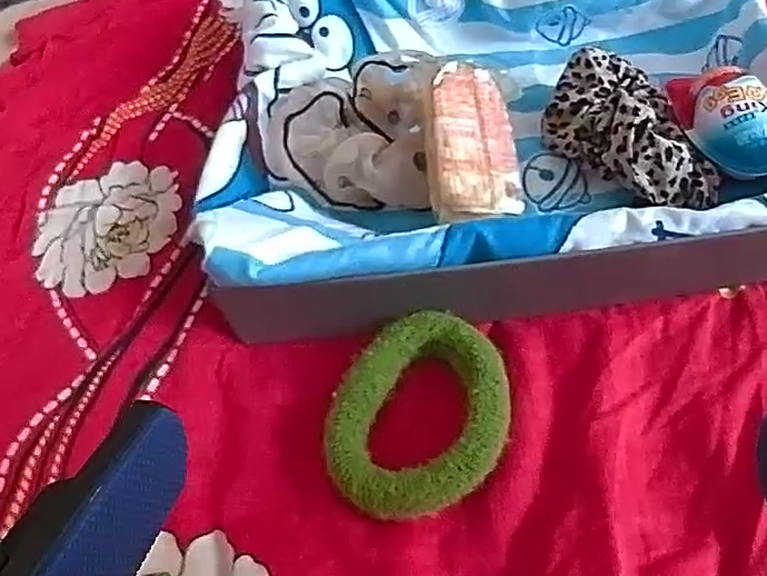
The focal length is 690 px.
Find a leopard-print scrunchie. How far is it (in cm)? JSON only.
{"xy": [621, 126], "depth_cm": 30.1}
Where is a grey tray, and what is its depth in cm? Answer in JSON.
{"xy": [555, 287], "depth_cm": 27.7}
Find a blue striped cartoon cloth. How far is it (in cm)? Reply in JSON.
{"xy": [489, 2], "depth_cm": 41.1}
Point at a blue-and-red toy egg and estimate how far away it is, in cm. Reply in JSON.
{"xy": [735, 122], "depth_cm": 30.4}
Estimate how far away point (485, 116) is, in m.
0.312
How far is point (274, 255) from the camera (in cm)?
25.5
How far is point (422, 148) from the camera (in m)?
0.320
